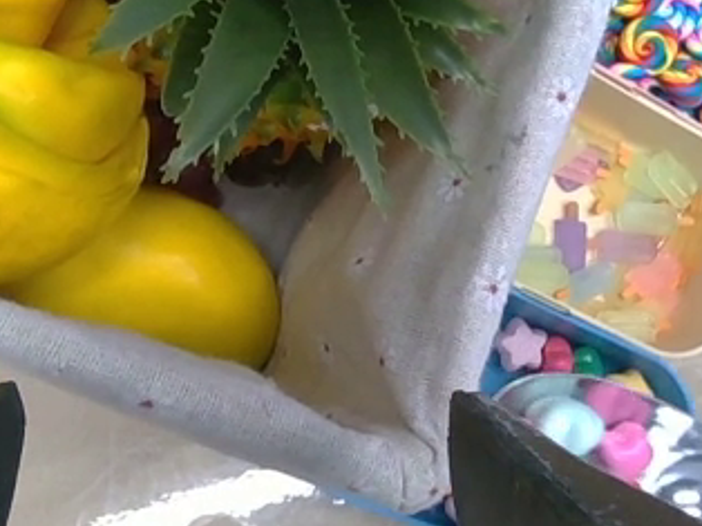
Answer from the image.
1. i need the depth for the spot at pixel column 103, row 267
0.269m
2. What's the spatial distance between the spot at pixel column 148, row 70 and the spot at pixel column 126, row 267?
0.067m
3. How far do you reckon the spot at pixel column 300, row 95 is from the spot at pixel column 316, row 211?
0.086m
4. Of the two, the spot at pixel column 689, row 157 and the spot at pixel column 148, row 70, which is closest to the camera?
the spot at pixel column 148, row 70
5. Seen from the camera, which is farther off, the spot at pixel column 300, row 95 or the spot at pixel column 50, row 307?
the spot at pixel column 50, row 307
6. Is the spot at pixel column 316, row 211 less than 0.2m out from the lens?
no
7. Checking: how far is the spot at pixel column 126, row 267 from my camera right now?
0.273m
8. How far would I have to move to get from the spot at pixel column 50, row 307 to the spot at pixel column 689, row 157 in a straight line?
0.299m
